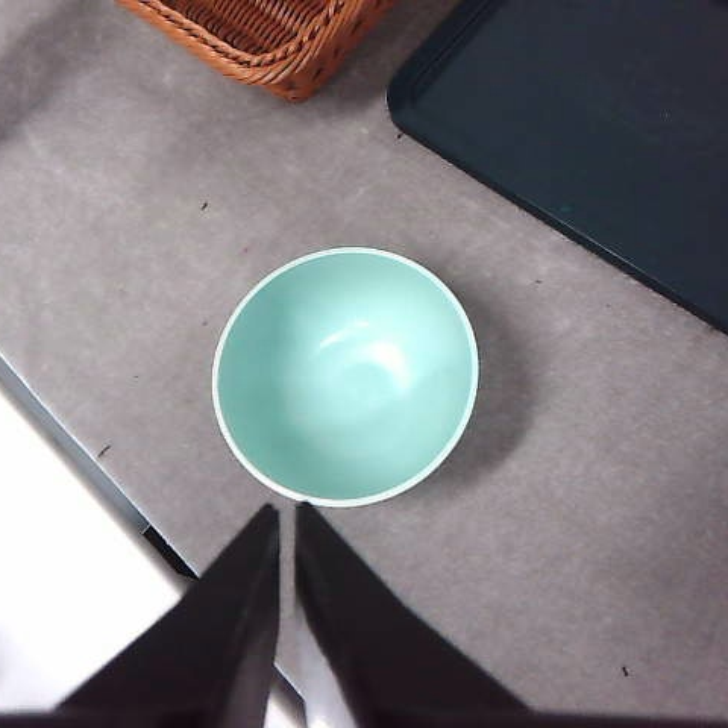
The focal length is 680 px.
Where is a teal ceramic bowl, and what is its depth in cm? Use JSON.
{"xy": [343, 385], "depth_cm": 35.5}
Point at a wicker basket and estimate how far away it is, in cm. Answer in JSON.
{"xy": [290, 53], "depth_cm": 35.5}
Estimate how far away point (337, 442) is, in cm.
34.3
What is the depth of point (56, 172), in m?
0.458
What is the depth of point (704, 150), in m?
0.340
